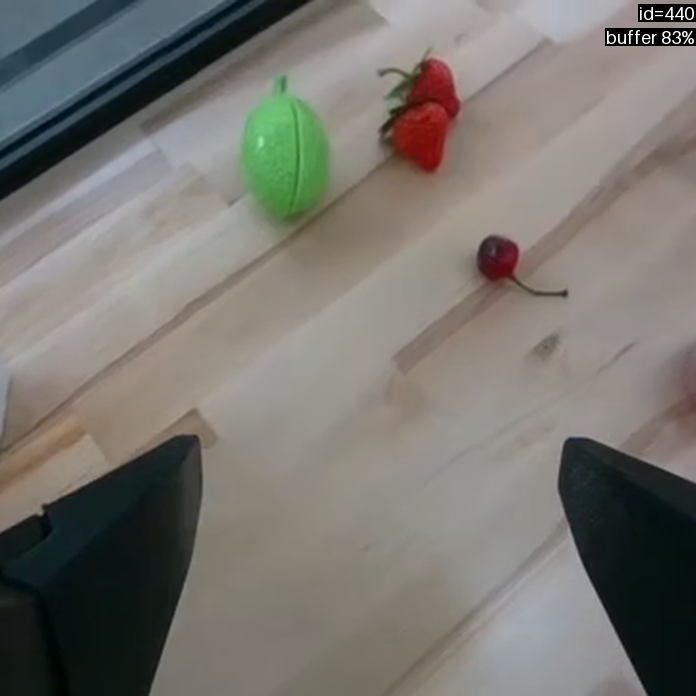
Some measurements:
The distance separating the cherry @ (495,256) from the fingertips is 0.24 meters.
